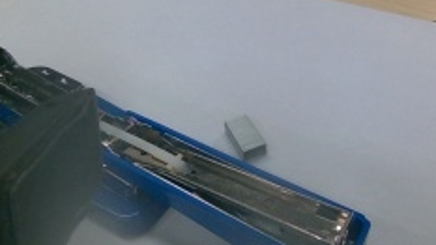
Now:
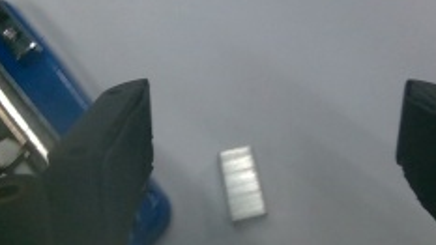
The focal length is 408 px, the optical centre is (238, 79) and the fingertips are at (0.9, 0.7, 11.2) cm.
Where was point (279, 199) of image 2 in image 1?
[279, 144]
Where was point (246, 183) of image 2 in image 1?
[250, 131]
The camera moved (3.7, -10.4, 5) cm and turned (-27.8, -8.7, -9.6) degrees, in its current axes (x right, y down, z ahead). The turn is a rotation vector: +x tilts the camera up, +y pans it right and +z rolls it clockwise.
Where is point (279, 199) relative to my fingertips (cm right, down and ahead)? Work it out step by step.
Same point in image 1: (279, 144)
Lens distortion: small
With the camera's turn undone = (279, 144) rotated by (27.8, 8.7, 9.6) degrees = (352, -48)
Shift in y = -48 - 199 = -247 px
Pixels from centre = -48 - 79 = -127 px
Depth = (focal length * move down - pixels from centre * move ahead) / shift = (408 * (-10.4) - (-127) * 5) / (-247) = (-4243.2 - (-635)) / (-247) = -3608.2 / (-247) = 14.6 cm
Right of the camera = (x - centre x) * depth / focal length = (279 - 238) * 14.6 / 408 = 1.5 cm
Down from the camera = (y - centre y) * depth / focal length = (199 - 79) * 14.6 / 408 = 4.3 cm
Offset = (right, down, depth) - fingertips = (1.5, 4.3, 14.6) - (0.9, 0.7, 11.2) = (0.6, 3.6, 3.4) cm
If I closed now, would that point be between the fingertips? no
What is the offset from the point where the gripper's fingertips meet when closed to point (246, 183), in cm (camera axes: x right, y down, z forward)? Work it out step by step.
Same point in image 1: (250, 131)
Lens distortion: small
With the camera's turn undone = (250, 131) rotated by (27.8, 8.7, 9.6) degrees = (324, -67)
Shift in y = -67 - 183 = -250 px
Pixels from centre = -67 - 79 = -146 px
Depth = (focal length * move down - pixels from centre * move ahead) / shift = (408 * (-10.4) - (-146) * 5) / (-250) = (-4243.2 - (-730)) / (-250) = -3513.2 / (-250) = 14.1 cm
Right of the camera = (x - centre x) * depth / focal length = (246 - 238) * 14.1 / 408 = 0.3 cm
Down from the camera = (y - centre y) * depth / focal length = (183 - 79) * 14.1 / 408 = 3.6 cm
Offset = (right, down, depth) - fingertips = (0.3, 3.6, 14.1) - (0.9, 0.7, 11.2) = (-0.6, 2.9, 2.9) cm
If I closed now, would that point be between the fingertips? no
